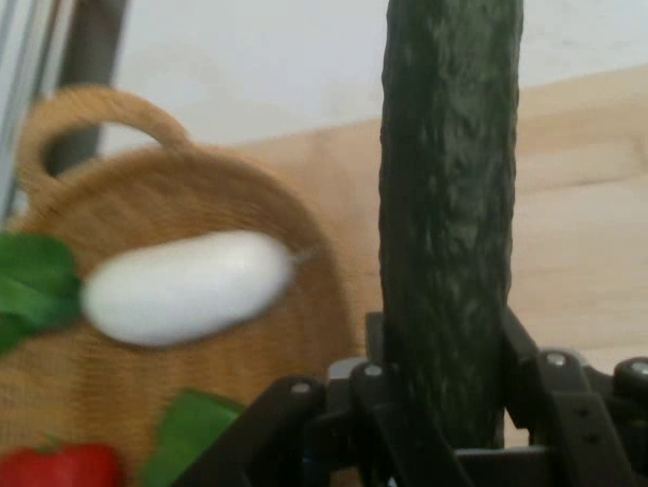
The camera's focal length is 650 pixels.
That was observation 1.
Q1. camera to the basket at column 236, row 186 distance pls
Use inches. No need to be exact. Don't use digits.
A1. Sixteen inches

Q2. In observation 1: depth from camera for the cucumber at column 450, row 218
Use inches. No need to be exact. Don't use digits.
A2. Six inches

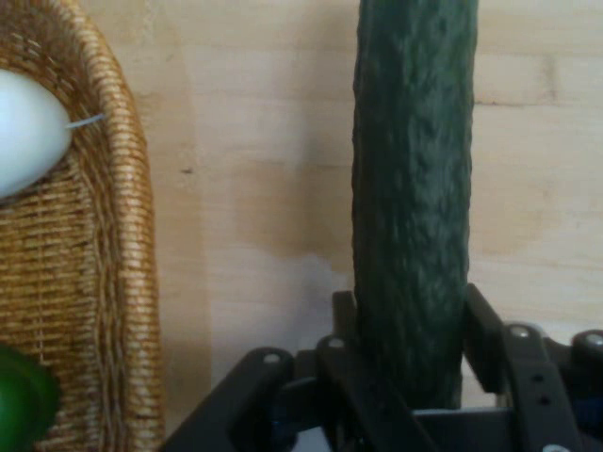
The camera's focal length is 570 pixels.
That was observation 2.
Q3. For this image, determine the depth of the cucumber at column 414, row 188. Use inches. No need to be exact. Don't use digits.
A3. Six inches

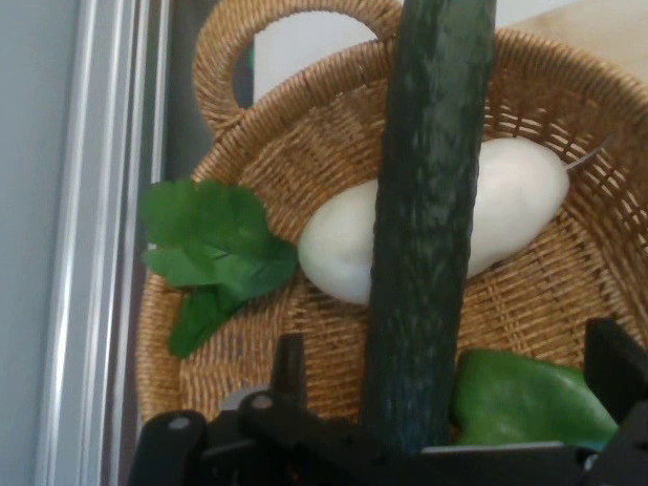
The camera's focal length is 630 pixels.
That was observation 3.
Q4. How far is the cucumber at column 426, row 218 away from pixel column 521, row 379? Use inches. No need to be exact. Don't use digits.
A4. Three inches

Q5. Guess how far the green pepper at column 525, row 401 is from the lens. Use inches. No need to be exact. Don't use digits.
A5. Ten inches

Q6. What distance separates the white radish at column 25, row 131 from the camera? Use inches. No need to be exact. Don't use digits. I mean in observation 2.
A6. Nine inches

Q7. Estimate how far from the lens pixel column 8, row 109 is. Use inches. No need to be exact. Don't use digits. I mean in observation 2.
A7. Nine inches

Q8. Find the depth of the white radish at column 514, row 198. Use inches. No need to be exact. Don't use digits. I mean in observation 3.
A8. Eleven inches

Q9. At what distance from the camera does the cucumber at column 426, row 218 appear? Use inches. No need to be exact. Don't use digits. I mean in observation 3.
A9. Nine inches

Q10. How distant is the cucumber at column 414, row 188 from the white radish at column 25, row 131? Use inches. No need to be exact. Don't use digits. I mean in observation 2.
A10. Six inches

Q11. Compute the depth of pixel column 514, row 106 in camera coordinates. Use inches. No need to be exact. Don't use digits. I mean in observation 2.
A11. Ten inches

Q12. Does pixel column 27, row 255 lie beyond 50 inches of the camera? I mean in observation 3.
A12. No

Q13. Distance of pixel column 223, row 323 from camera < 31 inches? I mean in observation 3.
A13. Yes

